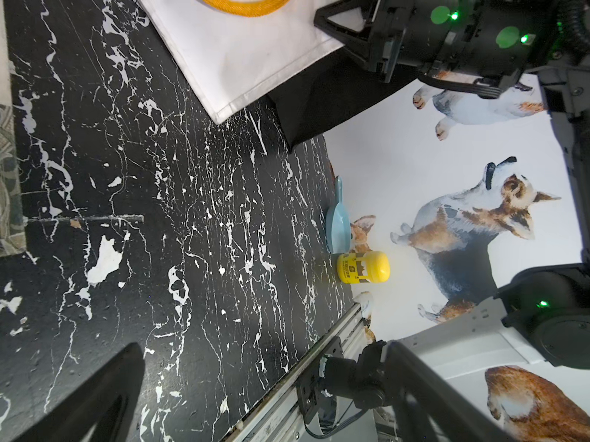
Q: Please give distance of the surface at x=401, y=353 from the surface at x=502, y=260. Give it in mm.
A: Roughly 689 millimetres
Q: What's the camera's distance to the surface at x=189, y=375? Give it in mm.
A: Roughly 269 millimetres
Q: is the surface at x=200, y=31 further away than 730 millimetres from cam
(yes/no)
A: No
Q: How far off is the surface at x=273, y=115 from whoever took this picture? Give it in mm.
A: Roughly 522 millimetres
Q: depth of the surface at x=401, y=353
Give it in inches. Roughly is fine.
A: Roughly 4 inches
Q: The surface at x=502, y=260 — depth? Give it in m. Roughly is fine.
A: Roughly 0.63 metres
